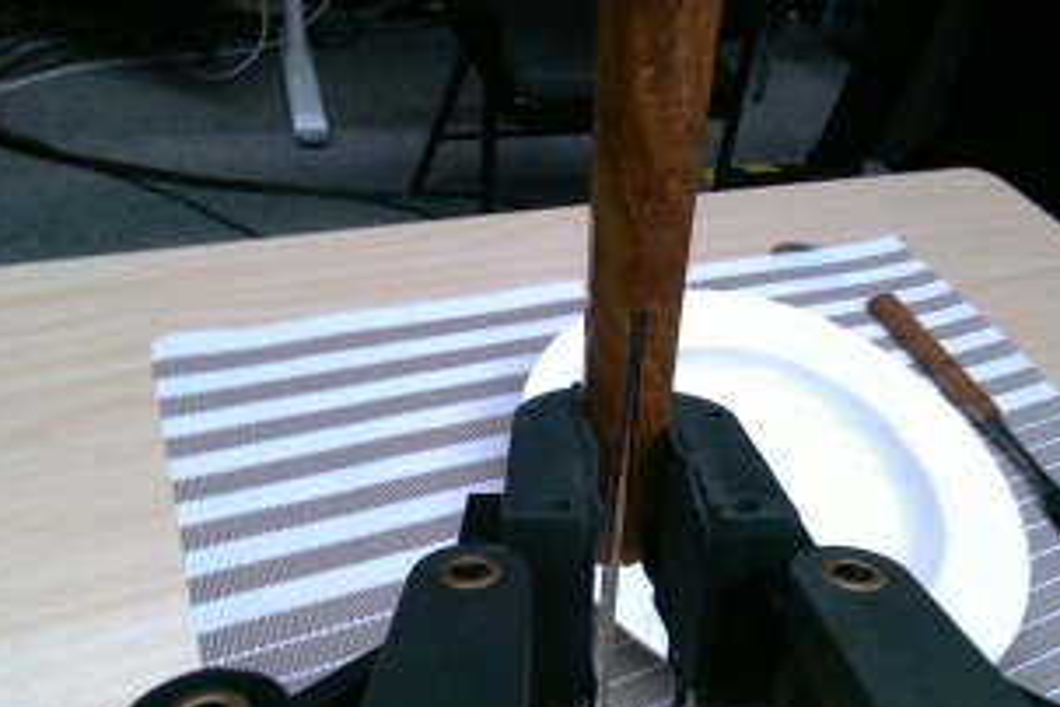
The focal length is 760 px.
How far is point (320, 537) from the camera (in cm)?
29.1
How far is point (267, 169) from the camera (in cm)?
153.7
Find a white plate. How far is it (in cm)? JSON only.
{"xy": [872, 449], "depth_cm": 34.6}
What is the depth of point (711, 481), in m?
0.084
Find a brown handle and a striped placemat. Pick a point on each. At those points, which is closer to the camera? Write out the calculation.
Brown handle: pixel (662, 169), depth ≈ 7.9 cm
Striped placemat: pixel (337, 411), depth ≈ 33.3 cm
Compare the depths: 7.9 < 33.3
Closer to the camera: brown handle
